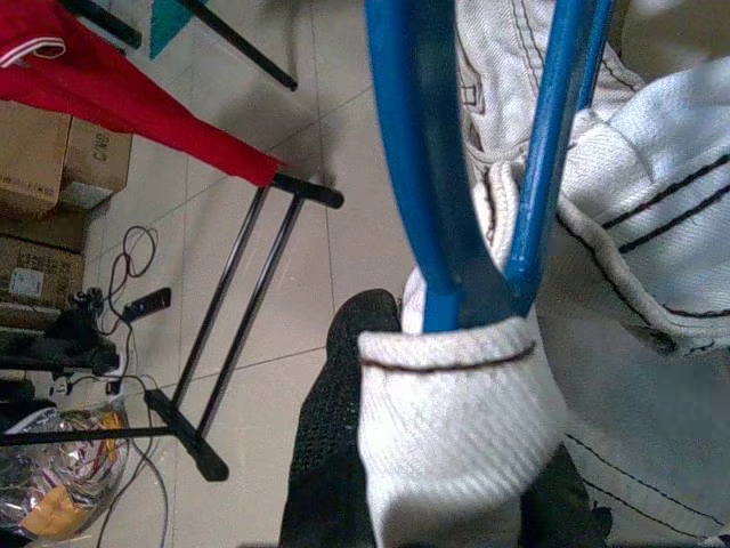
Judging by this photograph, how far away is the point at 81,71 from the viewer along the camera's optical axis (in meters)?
0.631

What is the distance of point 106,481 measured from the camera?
1.191 metres

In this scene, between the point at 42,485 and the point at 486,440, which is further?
the point at 42,485

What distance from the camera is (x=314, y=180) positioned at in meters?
1.044

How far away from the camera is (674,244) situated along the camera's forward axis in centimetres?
9.1

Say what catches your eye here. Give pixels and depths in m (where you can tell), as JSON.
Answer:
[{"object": "blue hanger", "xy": [424, 170]}, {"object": "cloth", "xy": [456, 418], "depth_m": 0.060}]

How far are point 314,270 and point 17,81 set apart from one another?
1.861ft

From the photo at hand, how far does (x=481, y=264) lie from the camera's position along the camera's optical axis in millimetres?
63

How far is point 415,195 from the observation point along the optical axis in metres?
0.057

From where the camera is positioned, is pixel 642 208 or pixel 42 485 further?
pixel 42 485

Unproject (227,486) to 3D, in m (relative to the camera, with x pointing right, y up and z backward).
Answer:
(-0.303, -0.452, -0.988)

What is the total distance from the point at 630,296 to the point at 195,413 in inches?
45.60

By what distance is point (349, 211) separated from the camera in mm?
965

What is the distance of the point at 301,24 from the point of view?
1.178 meters

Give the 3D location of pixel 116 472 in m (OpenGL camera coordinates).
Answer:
(-0.660, -0.514, -1.206)

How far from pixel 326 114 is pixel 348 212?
264mm

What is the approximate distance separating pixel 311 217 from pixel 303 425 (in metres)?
0.965

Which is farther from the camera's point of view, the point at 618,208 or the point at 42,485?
the point at 42,485
